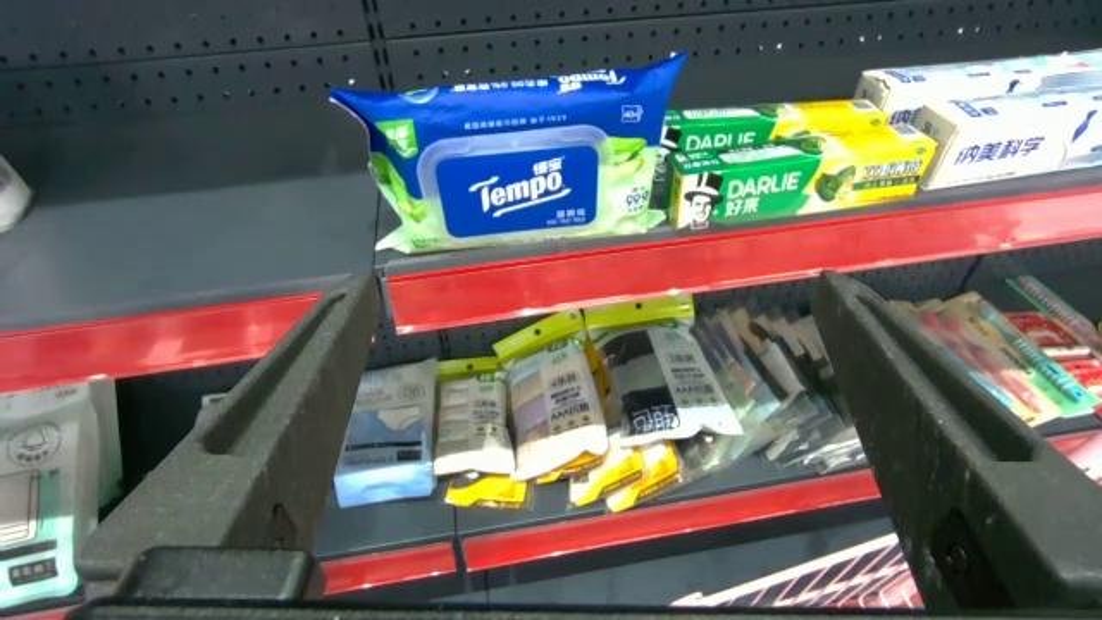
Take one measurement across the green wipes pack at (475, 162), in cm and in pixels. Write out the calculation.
Actual size ~ 14.2 cm
Endpoints: (374, 173), (656, 143)
Size in pixels = sqrt((656 - 374)**2 + (173 - 143)**2) = 284 px
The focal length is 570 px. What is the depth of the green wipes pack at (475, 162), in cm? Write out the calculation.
Depth = focal length * actual size / size in pixels = 570 * 14.2 / 284 = 28.5 cm
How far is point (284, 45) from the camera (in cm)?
48.7
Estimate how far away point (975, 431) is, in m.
0.09
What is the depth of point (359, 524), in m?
0.64
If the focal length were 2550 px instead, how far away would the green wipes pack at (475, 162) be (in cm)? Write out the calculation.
Depth = focal length * actual size / size in pixels = 2550 * 14.2 / 284 = 127.5 cm
